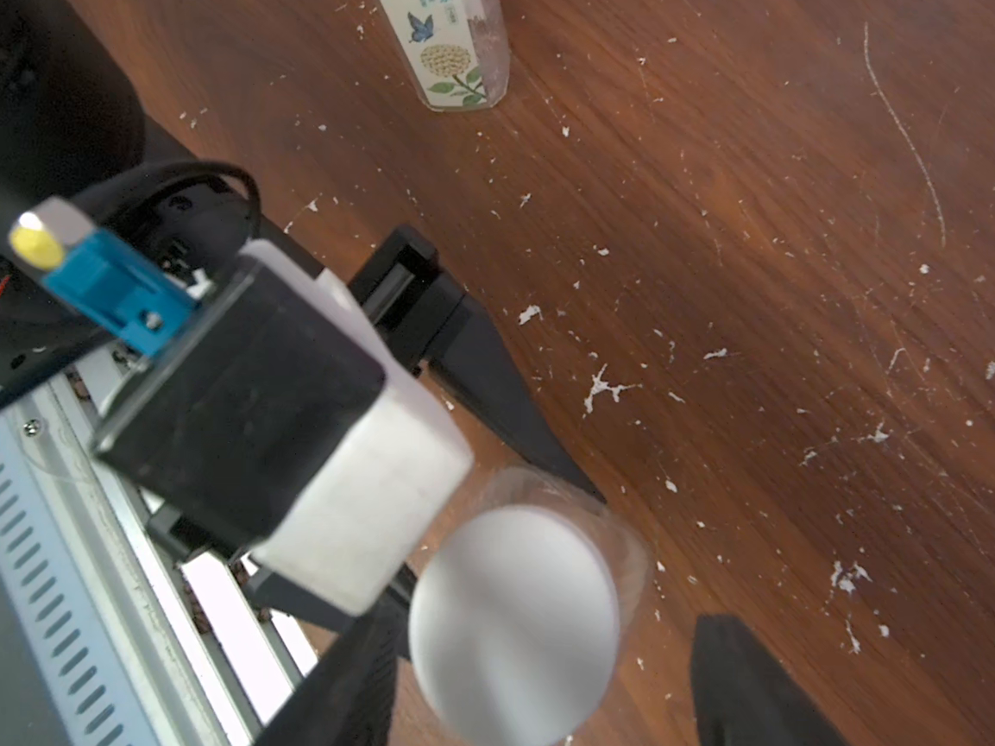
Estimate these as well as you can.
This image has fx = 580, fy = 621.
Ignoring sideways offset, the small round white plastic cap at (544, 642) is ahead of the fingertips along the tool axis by 0.008 metres.
